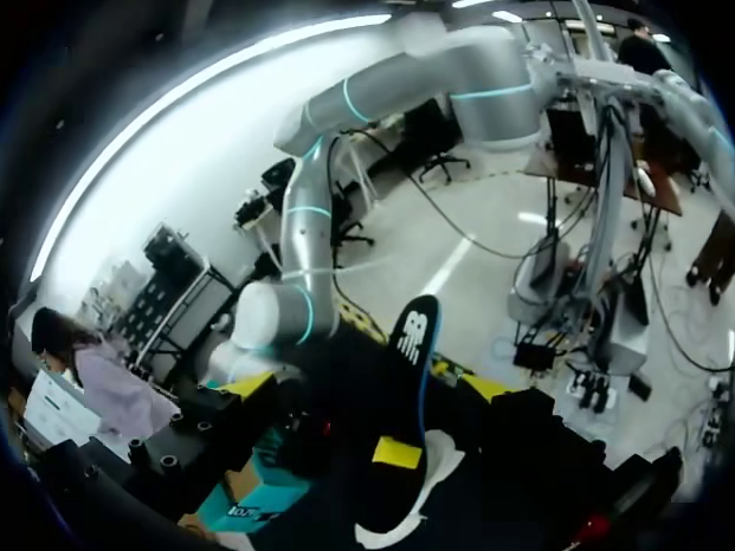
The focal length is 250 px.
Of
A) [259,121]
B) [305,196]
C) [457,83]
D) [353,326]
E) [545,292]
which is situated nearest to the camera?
[457,83]

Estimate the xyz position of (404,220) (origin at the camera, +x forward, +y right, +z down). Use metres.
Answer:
(2.397, 0.359, -0.541)

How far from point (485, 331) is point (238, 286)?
2742 mm

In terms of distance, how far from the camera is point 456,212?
2126 mm

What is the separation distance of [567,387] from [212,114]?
3752mm

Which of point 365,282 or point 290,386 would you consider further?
point 365,282

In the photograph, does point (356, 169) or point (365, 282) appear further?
point (356, 169)

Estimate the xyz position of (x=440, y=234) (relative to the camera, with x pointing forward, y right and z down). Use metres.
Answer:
(2.011, 0.612, -0.343)

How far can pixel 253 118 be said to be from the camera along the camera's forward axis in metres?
2.323

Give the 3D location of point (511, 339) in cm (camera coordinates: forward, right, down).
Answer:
(105.9, 71.3, 31.5)

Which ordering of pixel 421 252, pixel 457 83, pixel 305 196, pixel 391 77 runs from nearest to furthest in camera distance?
pixel 457 83, pixel 391 77, pixel 305 196, pixel 421 252

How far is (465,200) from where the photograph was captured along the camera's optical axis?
7.168ft

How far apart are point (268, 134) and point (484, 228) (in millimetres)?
2601

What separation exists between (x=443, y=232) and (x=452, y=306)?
2.540 feet

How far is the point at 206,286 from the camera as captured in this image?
2.560m

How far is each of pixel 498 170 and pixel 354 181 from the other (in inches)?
78.52

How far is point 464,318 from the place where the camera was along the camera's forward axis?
139.3cm

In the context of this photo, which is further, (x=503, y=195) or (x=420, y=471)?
(x=503, y=195)

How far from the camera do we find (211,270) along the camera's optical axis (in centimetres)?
245.5

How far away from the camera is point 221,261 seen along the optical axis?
259.6cm

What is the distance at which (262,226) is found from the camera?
2236 mm

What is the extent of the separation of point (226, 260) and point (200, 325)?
36.11 inches

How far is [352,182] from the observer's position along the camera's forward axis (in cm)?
344.3
